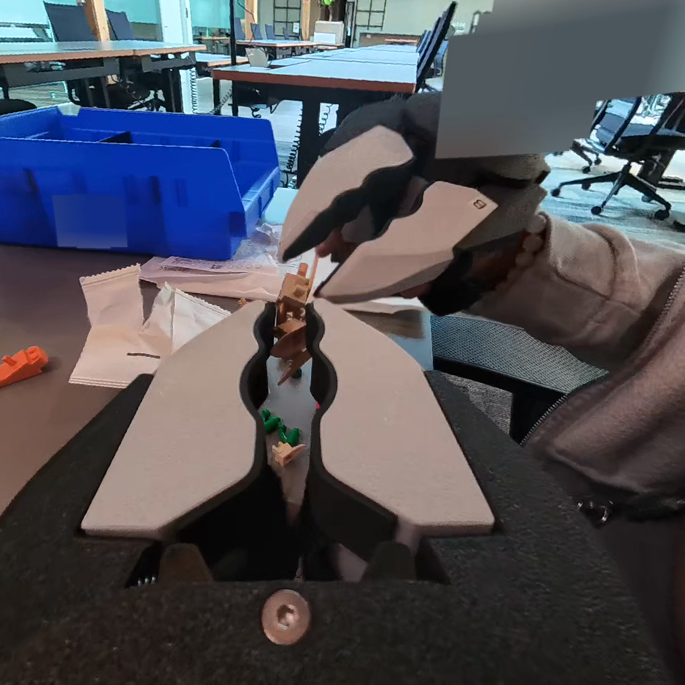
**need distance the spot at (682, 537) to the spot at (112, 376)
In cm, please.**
31.3 cm

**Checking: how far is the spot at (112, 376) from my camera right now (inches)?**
8.3 in

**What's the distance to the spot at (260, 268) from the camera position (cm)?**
36.2 cm

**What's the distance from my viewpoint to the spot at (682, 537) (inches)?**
9.6 in

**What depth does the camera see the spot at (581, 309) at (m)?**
0.274 m

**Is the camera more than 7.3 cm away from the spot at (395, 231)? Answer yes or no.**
yes

